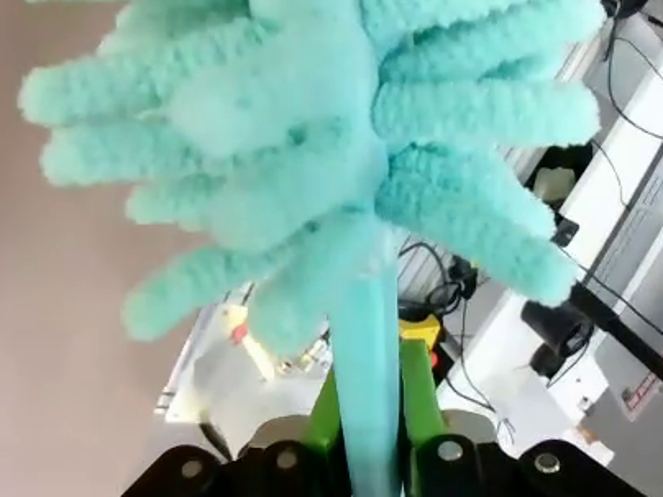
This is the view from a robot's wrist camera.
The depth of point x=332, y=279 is 9.1 centimeters.
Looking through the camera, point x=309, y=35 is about 8.0 centimeters away.
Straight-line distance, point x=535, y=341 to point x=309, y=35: 101.8 centimeters.
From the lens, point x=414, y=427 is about 11.5 centimeters away.
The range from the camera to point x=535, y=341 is 100.9 centimeters.
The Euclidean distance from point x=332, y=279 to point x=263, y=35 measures 3.8 centimeters.
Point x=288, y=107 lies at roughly 8.2 centimeters from the camera.
